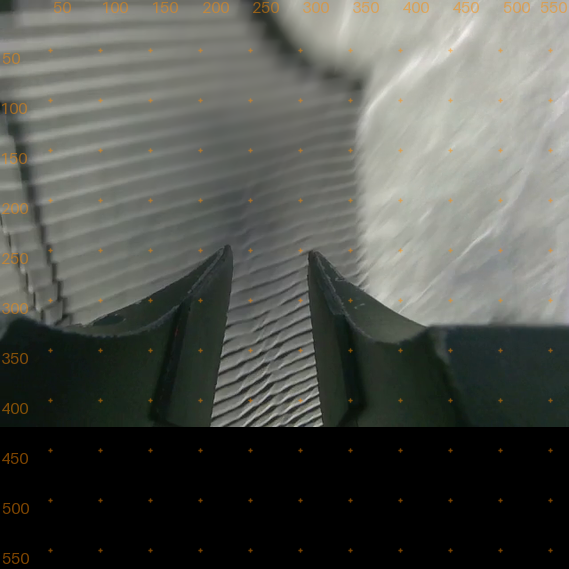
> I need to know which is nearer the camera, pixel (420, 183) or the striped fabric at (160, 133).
The striped fabric at (160, 133)
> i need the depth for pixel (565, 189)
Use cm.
42.0 cm
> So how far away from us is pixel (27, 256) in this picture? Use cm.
16.3 cm
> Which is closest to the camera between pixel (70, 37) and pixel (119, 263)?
Pixel (70, 37)
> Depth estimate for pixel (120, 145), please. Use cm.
17.5 cm
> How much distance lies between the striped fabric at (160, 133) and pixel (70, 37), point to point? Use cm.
5.6 cm
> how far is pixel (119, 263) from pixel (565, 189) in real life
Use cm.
49.6 cm
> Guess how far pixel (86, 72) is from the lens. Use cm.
16.3 cm
